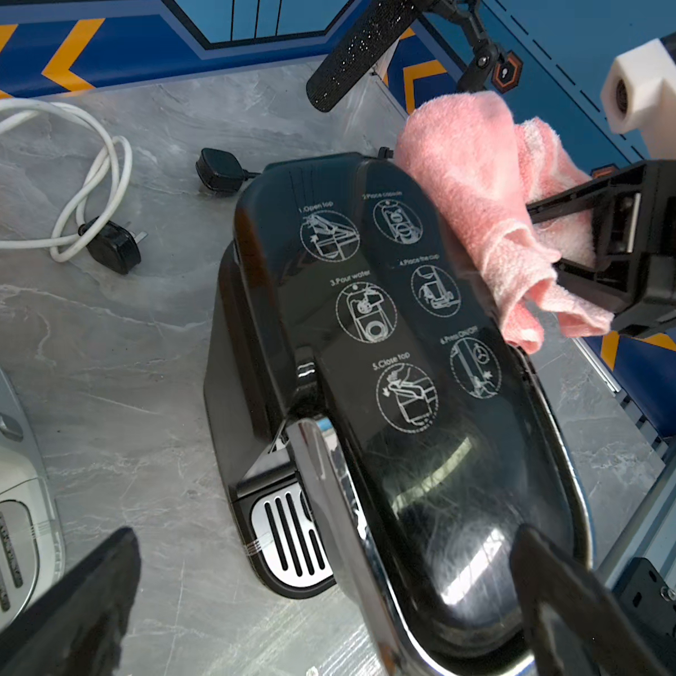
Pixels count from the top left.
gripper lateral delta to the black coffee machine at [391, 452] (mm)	right: 20
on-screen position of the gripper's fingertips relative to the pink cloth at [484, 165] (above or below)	below
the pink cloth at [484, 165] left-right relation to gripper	right
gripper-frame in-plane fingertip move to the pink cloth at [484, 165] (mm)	right: 81; up: 72
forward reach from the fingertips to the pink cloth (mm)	148
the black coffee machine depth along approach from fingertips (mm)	28
